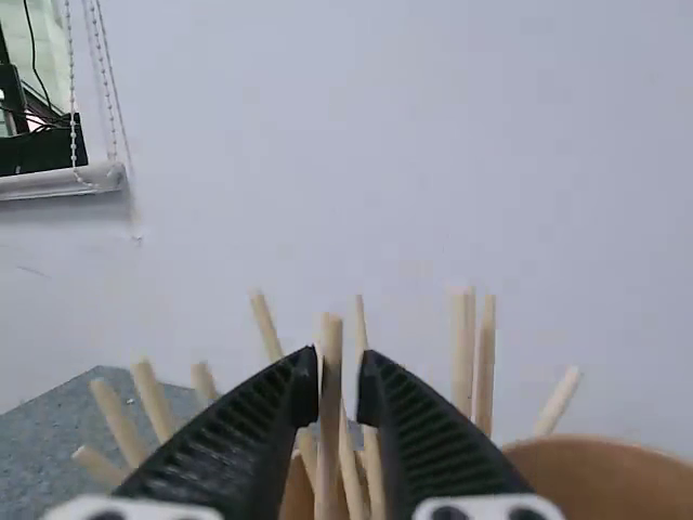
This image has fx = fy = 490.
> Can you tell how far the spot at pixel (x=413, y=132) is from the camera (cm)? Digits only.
38
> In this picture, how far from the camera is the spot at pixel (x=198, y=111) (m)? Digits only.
0.47
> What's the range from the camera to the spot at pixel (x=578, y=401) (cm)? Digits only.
39
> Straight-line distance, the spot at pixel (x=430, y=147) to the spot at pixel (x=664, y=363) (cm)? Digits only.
23
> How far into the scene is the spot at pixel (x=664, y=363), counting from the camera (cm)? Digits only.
35
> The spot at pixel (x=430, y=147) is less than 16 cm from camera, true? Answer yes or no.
No
